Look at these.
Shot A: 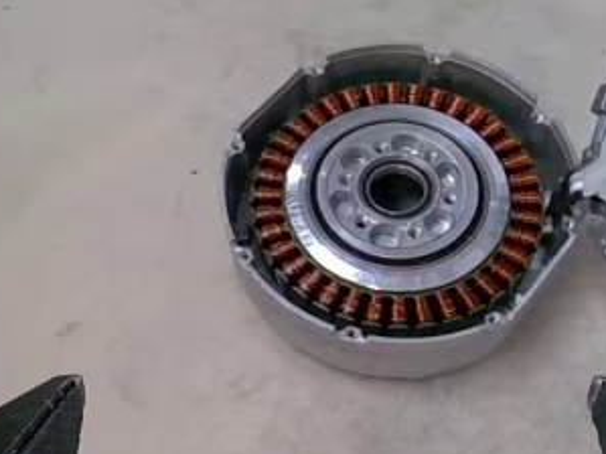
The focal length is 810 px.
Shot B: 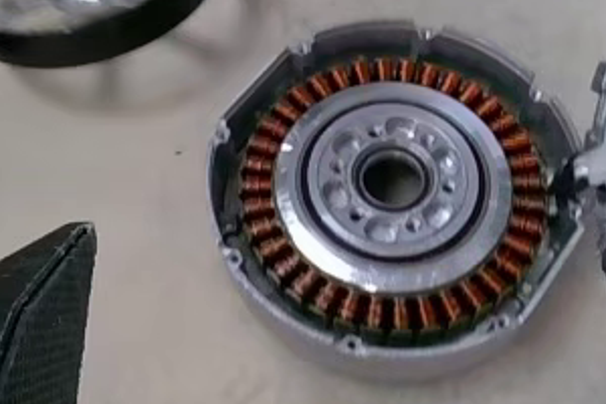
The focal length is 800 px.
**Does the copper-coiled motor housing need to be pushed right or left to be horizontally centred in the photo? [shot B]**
Left

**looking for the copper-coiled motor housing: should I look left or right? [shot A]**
Right

